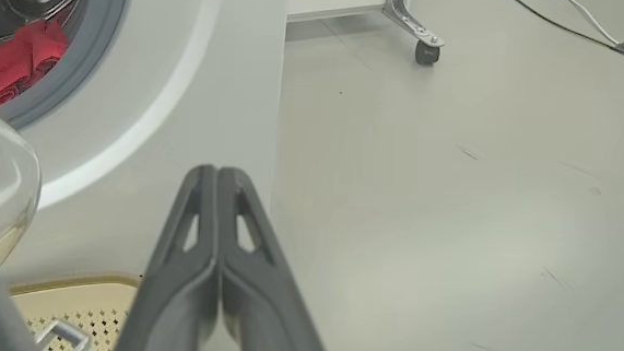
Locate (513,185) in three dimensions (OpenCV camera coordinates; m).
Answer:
(0.293, 0.010, 0.878)

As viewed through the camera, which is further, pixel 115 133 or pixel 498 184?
pixel 498 184

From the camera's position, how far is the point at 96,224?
1.541 ft

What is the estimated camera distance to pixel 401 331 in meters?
0.668

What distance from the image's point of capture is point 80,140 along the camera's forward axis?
1.369 ft

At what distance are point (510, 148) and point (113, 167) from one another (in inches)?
27.69

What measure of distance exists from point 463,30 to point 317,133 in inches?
21.22

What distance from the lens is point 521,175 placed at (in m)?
0.900

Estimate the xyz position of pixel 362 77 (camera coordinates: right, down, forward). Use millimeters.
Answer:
(97, -188, 1050)

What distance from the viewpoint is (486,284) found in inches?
29.03

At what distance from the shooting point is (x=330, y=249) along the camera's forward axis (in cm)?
73.9

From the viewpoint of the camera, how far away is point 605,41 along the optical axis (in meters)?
1.277

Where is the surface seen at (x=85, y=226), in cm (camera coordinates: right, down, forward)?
(-19.9, 4.8, 46.5)

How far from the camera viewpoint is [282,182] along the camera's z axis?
2.664ft

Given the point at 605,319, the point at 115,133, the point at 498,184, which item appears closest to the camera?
the point at 115,133

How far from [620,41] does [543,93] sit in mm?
351

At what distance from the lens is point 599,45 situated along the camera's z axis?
4.113ft

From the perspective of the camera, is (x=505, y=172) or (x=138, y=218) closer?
(x=138, y=218)

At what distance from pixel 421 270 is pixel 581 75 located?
0.654 meters

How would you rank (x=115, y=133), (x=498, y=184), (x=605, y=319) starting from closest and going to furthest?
(x=115, y=133)
(x=605, y=319)
(x=498, y=184)

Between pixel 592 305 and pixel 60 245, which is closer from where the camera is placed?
pixel 60 245

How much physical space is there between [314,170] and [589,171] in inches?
16.98

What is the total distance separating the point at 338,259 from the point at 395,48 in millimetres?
573
